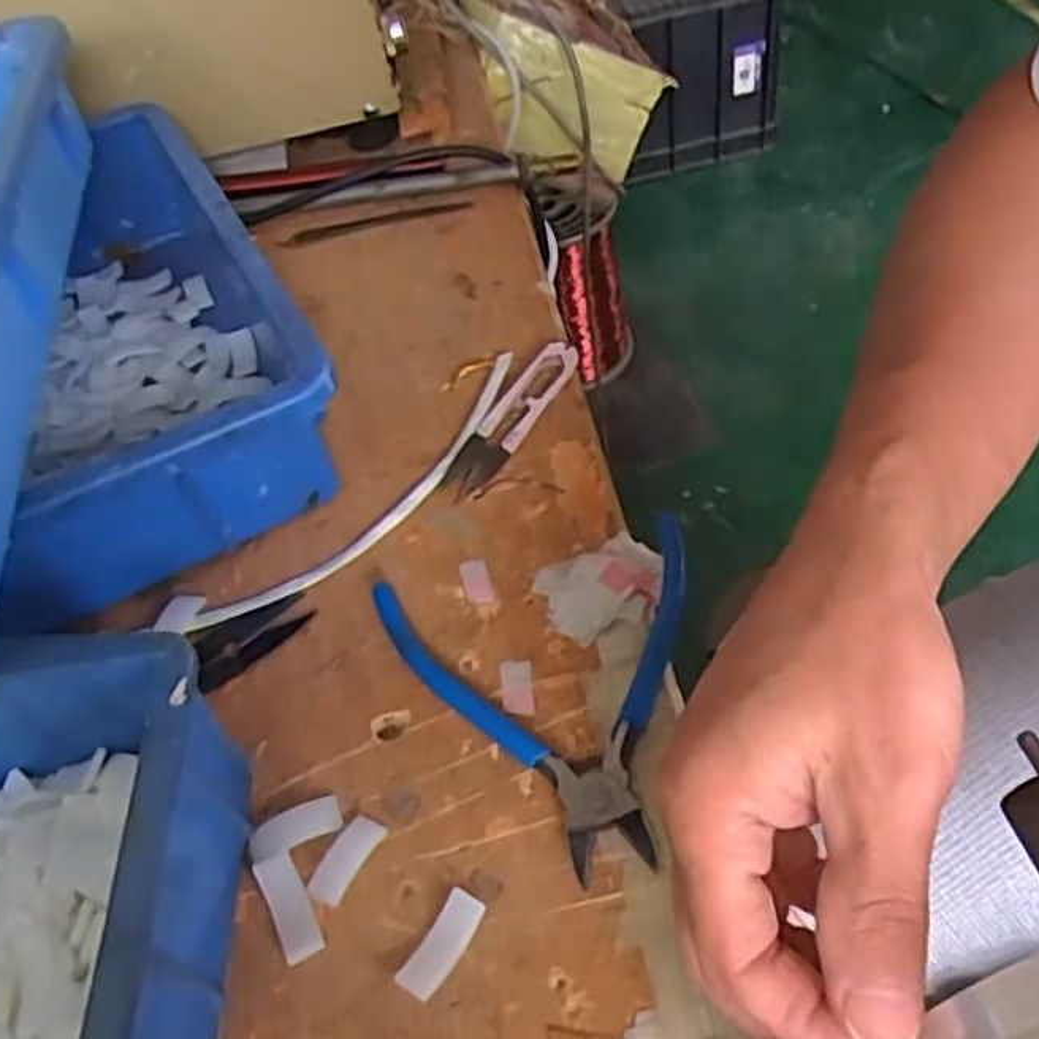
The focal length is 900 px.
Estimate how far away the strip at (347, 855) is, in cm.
30.8
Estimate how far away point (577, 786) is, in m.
0.325
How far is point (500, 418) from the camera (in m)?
0.415
